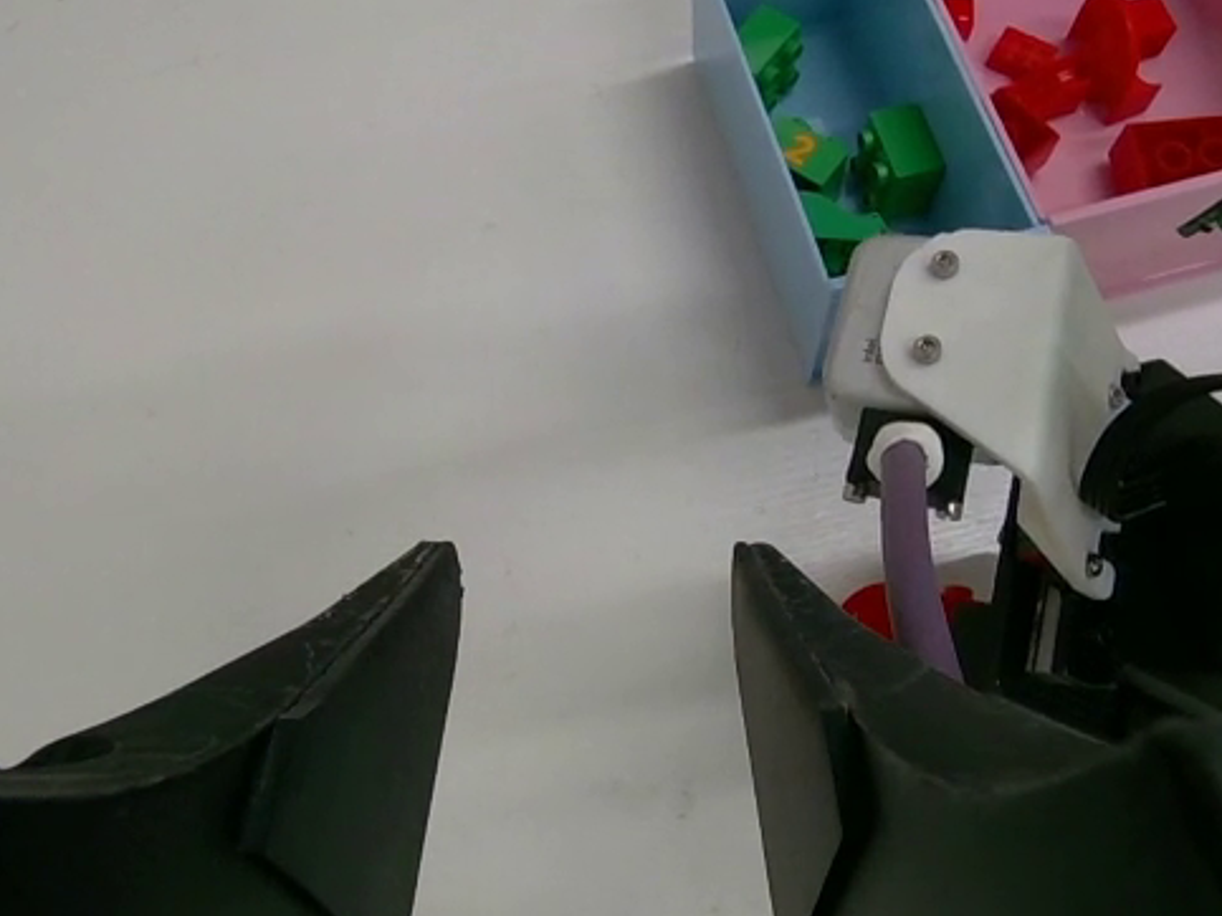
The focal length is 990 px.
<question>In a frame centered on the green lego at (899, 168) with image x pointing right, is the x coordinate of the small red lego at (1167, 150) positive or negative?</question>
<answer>positive</answer>
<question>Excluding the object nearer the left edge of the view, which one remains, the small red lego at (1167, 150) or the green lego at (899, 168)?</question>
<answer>the small red lego</answer>
